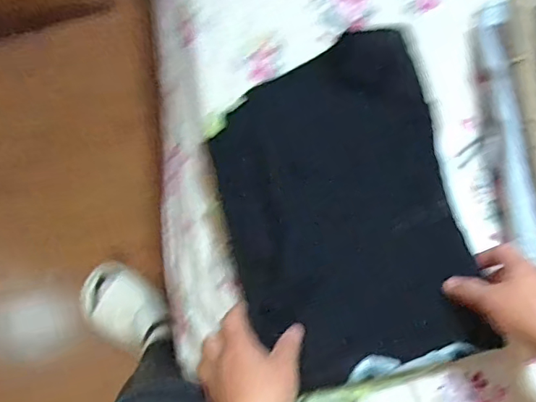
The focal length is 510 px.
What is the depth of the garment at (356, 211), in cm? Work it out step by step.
Opposite edges: (314, 57), (407, 362)
Physical span ≈ 31.1 cm
Span in the image = √((407 - 314)² + (362 - 57)²) = 319 px
Depth = focal length · physical span / span in the image = 510 · 31.1 / 319 = 49.7 cm
